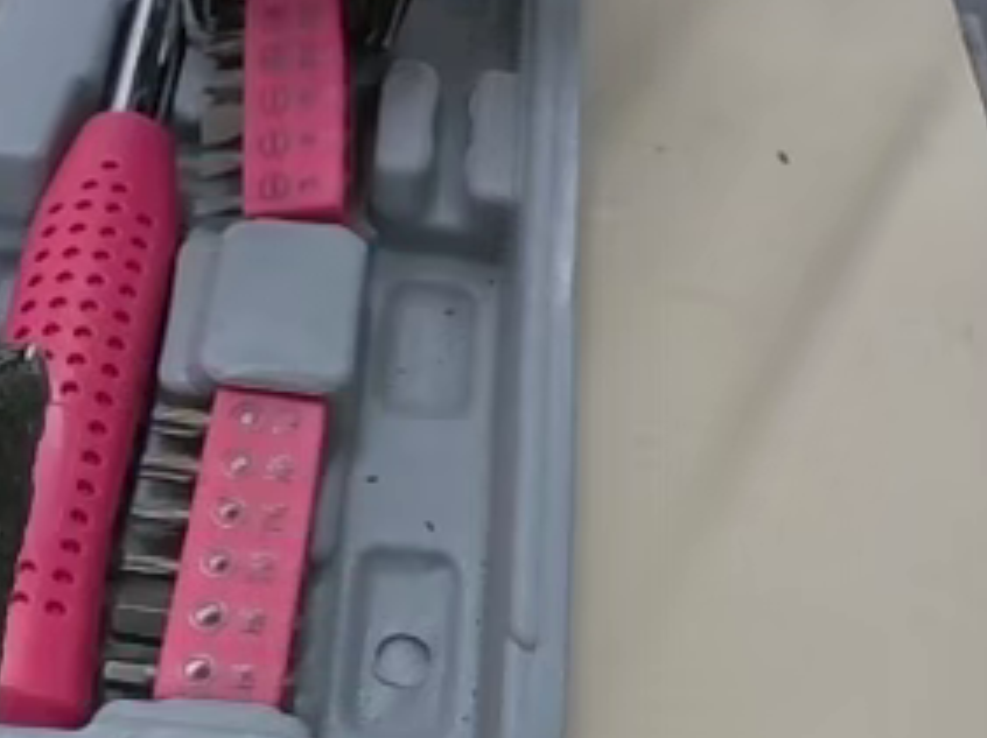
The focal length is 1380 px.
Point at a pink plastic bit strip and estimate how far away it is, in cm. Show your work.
Position in the image: (232, 624)
Edges: (186, 540), (307, 559)
Size in pixels = sqrt((307 - 186)^2 + (559 - 540)^2) = 122 px
Actual size: about 1.6 cm
Distance from the camera = focal length * actual size / size in pixels = 1380 * 1.6 / 122 = 18.1 cm
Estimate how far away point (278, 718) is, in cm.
16.2
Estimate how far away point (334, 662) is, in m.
0.174
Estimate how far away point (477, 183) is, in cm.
21.8
